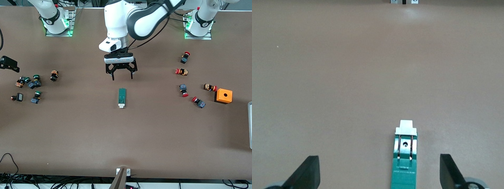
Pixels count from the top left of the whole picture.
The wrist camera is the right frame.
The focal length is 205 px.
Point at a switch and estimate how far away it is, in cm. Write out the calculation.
Pixel: (404, 169)
Edge pixels: (392, 162), (416, 163)
Apparent span = sqrt((416 - 392)^2 + (163 - 162)^2) = 24 px
True span: about 4.2 cm
Distance = focal length * true span / apparent span = 205 * 4.2 / 24 = 35.9 cm
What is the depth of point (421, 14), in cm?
54.1
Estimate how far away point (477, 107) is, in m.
0.422
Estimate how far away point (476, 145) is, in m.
0.388
